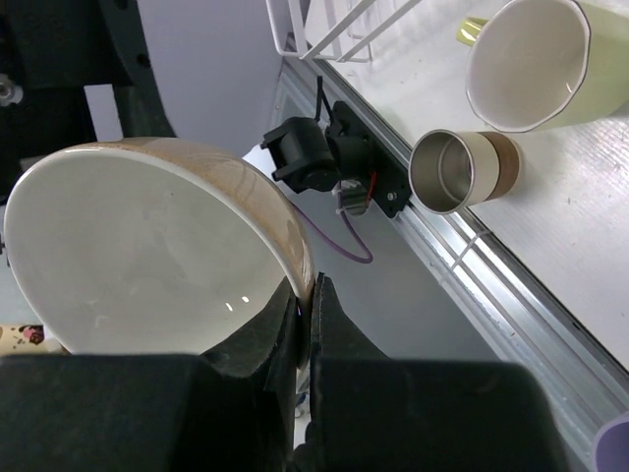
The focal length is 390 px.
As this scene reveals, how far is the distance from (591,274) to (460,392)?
38.0 centimetres

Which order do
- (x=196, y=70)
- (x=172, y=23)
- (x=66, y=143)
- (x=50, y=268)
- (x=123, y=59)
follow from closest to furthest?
(x=50, y=268), (x=123, y=59), (x=66, y=143), (x=172, y=23), (x=196, y=70)

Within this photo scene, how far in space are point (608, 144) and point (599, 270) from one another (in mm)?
107

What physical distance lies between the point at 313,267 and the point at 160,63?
0.613m

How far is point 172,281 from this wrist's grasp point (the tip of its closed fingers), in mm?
68

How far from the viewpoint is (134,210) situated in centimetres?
15.5

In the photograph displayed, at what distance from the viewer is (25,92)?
0.668 ft

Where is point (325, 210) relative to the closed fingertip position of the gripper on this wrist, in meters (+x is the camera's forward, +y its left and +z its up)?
(0.545, -0.013, 0.059)

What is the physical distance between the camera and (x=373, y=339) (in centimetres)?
63.9

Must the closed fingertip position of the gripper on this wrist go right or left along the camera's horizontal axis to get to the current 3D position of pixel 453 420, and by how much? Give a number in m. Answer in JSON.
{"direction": "right", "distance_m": 0.016}

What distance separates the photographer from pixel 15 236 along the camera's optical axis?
13.2cm

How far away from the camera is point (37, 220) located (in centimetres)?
13.3

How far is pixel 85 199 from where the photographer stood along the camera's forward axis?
5.52 inches

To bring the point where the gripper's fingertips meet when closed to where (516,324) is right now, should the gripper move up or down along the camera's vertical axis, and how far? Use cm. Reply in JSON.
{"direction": "down", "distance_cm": 7.7}

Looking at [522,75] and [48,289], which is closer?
[48,289]

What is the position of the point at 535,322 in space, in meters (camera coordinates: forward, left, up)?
(0.389, -0.216, -0.090)

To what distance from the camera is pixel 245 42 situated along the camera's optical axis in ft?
2.168

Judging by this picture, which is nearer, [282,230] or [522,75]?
[282,230]

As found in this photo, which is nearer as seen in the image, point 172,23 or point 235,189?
point 235,189

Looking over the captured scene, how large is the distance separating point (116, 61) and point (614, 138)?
1.175ft

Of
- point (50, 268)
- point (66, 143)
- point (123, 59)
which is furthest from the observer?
point (66, 143)

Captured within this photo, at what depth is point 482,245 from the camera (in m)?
0.427

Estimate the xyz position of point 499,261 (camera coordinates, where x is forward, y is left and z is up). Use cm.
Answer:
(41.1, -19.0, -2.9)

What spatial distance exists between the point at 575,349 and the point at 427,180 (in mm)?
212

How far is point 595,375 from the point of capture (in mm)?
348

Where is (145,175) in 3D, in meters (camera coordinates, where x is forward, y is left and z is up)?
(0.143, 0.065, 0.022)

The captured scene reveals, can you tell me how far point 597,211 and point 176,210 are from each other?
33.6 cm
